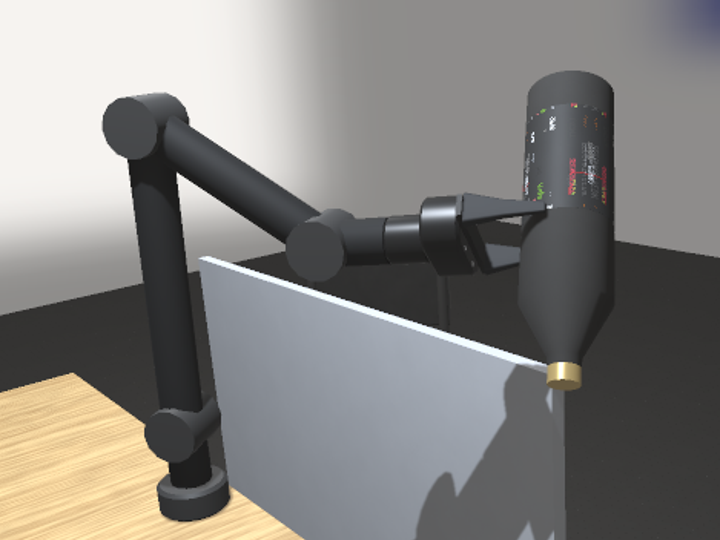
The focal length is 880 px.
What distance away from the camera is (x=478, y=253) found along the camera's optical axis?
2.867ft

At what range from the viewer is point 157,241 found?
37.35 inches

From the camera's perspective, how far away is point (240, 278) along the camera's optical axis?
1543 millimetres

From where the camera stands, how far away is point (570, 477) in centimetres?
279.0

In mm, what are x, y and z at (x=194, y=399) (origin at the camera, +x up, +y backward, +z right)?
(-147, -1005, -187)

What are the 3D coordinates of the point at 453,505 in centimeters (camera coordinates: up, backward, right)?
(-31.8, -117.1, 12.6)

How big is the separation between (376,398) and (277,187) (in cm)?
46.0

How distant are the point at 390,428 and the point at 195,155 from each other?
531mm

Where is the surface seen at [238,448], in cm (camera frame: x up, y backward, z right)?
(-34.6, -170.5, -23.4)

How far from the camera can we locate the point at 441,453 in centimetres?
116.9

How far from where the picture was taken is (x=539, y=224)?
80.3cm

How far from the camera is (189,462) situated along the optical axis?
101.6 centimetres

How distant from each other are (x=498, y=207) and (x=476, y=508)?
1.607 feet

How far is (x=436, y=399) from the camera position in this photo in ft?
3.780

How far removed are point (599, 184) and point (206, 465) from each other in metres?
0.552

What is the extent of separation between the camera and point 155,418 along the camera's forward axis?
996 millimetres
